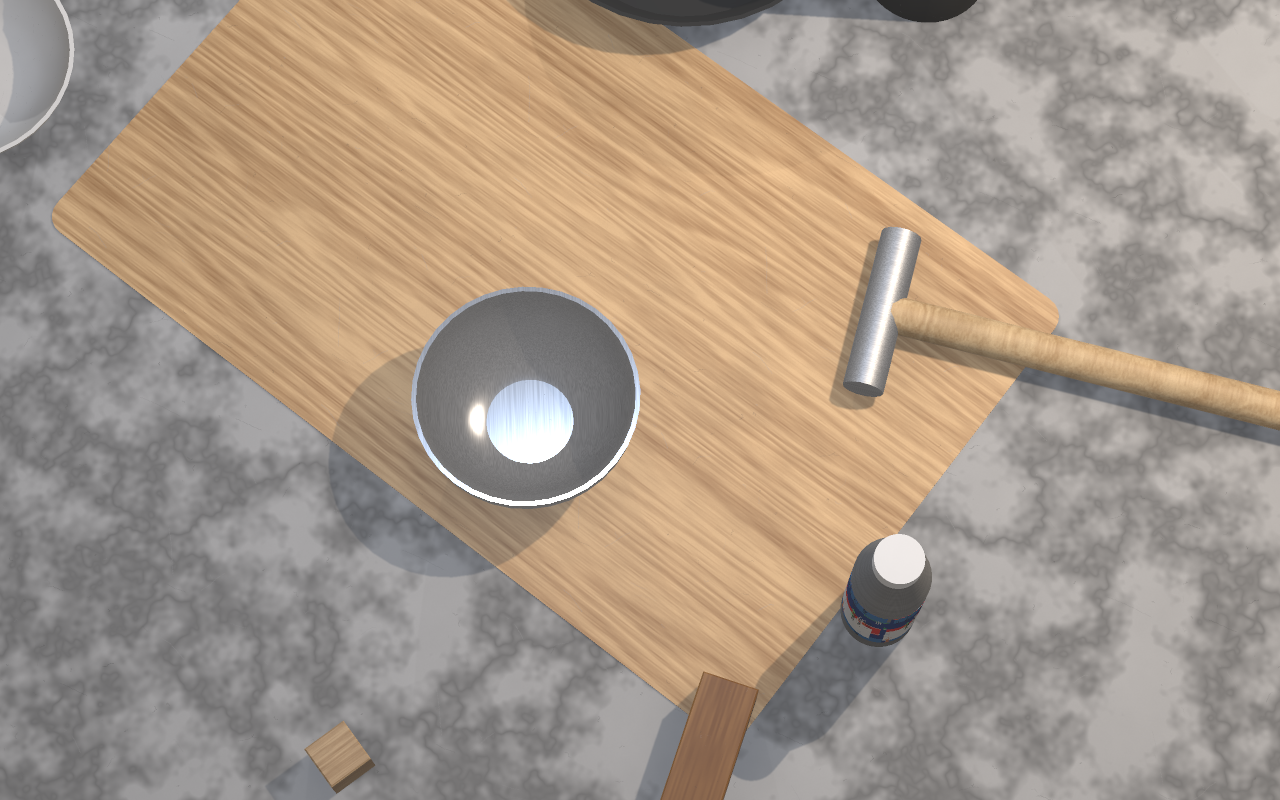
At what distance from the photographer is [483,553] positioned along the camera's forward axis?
161.6cm

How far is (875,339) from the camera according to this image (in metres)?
1.63

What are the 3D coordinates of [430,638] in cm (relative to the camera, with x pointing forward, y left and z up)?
(160.1, 13.3, -15.2)

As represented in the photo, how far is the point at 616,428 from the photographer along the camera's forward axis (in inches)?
63.49

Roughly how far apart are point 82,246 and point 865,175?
525 millimetres

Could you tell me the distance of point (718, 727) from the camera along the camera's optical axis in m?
1.54

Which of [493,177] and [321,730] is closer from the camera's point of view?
[321,730]

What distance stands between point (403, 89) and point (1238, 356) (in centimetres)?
58.6

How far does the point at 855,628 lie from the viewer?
5.168ft

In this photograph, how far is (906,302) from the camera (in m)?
1.64

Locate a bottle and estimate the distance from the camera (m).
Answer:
[886,590], 1.483 m

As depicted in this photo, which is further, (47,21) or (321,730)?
(47,21)

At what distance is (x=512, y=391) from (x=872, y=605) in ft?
0.96

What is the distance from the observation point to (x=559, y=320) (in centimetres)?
162.5

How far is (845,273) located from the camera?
167.0cm

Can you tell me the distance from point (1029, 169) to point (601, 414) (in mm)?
337

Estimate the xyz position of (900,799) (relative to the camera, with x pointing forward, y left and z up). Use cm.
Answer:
(157.1, -16.3, -24.9)

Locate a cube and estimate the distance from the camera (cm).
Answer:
[339, 757], 155.0 cm
